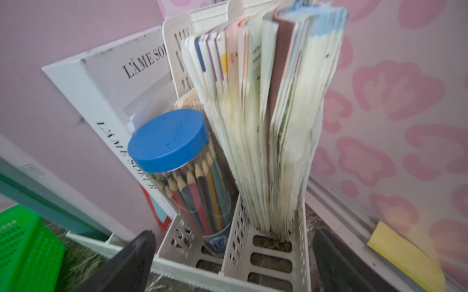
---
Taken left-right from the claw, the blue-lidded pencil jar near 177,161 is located 4 centimeters left.
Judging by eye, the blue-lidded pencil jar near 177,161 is 12 centimeters from the camera.
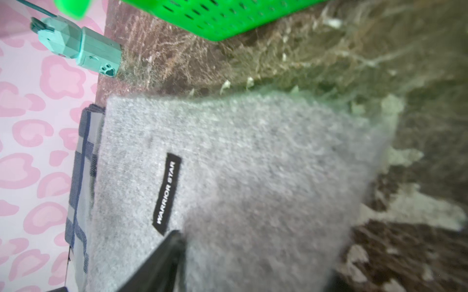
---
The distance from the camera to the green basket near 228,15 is 10 centimeters.
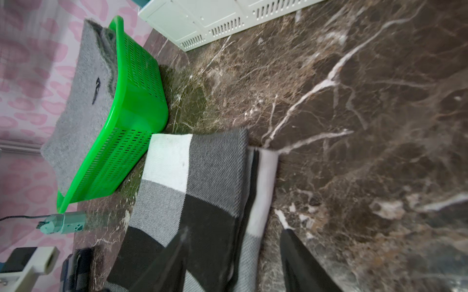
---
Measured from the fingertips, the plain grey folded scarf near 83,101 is 43 centimeters away.
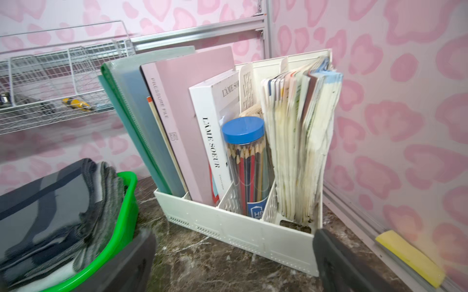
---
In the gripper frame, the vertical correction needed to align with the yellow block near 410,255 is 19 centimeters down.
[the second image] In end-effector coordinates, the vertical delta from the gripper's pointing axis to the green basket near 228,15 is 11 centimeters up.
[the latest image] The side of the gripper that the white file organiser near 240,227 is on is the right.
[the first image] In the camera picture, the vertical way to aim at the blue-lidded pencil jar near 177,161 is up.
